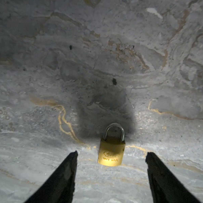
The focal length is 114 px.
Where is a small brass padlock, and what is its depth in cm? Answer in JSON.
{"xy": [111, 154], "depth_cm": 10.9}
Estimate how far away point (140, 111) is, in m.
0.113
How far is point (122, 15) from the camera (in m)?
0.091
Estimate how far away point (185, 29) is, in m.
0.096
